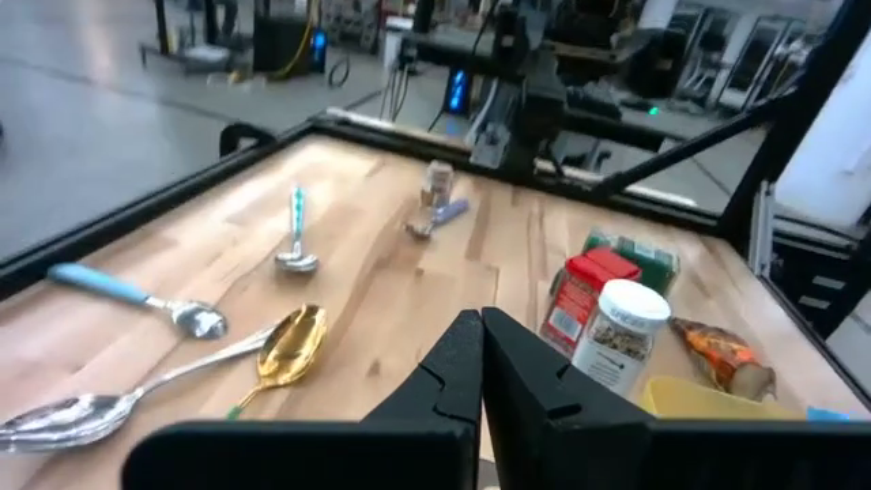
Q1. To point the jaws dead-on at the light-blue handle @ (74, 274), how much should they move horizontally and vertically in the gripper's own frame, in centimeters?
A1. left by 30.4 cm; down by 8.3 cm

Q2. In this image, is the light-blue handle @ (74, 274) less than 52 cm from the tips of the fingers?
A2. yes

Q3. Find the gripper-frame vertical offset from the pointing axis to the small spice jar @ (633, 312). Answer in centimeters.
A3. down by 7.9 cm

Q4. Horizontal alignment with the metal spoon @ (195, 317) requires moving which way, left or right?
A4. left

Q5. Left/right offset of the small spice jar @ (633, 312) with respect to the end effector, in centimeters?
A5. right by 11.3 cm

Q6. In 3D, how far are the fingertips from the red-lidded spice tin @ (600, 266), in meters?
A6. 0.300 m

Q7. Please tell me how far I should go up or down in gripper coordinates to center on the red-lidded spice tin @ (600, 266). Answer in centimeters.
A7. down by 8.8 cm

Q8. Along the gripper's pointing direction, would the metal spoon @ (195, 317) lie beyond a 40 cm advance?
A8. no

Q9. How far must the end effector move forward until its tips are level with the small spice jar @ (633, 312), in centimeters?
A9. 15.4 cm

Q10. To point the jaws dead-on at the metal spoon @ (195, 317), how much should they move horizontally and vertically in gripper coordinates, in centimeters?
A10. left by 20.2 cm; down by 11.2 cm

